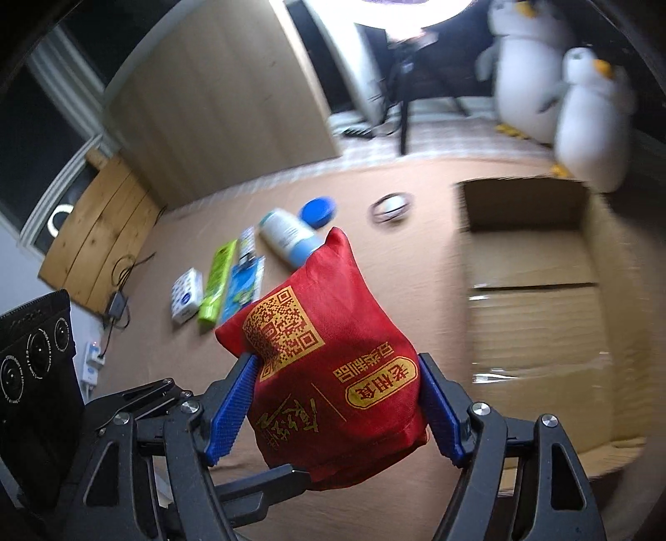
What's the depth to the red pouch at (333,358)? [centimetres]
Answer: 9.6 cm
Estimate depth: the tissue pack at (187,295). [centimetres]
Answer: 34.6 cm
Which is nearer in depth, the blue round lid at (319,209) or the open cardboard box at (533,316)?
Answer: the open cardboard box
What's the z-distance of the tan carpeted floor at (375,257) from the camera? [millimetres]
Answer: 284 mm
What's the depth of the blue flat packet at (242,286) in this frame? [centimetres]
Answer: 33.6 cm
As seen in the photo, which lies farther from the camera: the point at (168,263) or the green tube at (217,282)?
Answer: the point at (168,263)
